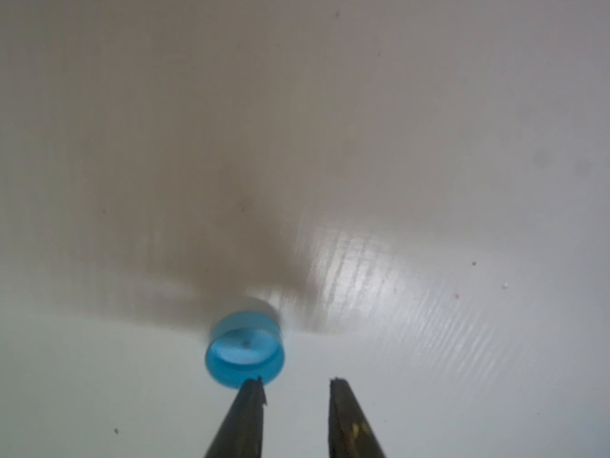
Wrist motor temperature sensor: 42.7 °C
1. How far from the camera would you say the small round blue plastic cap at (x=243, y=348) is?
10.3 centimetres
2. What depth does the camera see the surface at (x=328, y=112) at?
7.7 centimetres
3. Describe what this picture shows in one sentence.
A small round blue cap lies on a pale, slightly shiny surface with a few dark specks, just beyond the dark tips of a gripper at the bottom edge.
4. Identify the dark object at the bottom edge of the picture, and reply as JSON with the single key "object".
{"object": "gripper fingers"}
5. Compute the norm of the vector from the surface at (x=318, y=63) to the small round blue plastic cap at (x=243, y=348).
8.5 centimetres
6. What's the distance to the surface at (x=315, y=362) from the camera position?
11.5 centimetres
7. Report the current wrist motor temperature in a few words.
42.7 °C
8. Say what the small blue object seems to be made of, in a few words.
Plastic
